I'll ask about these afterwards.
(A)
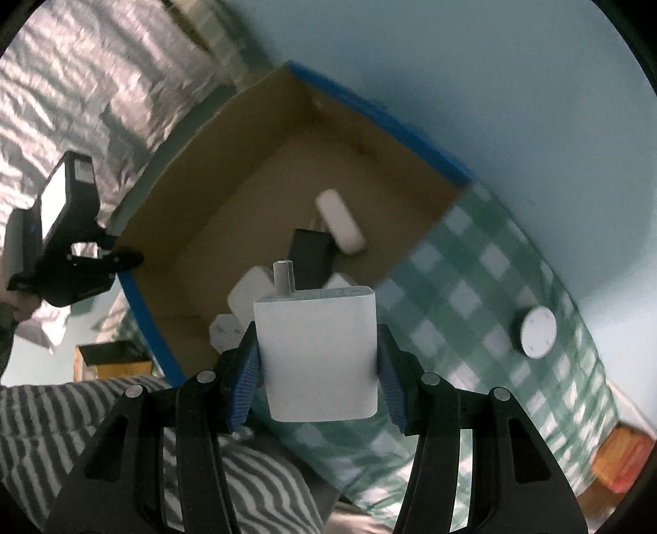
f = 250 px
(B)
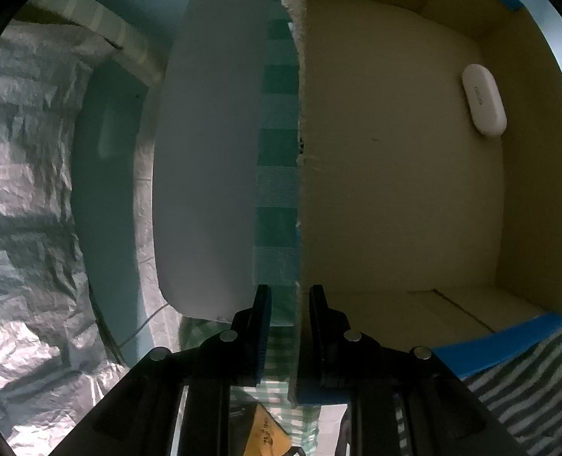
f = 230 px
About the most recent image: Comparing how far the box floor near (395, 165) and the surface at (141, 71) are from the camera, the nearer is the box floor near (395, 165).
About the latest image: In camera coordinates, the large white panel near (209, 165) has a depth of 6.5 in.
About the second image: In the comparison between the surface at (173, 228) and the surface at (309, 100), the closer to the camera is the surface at (309, 100).
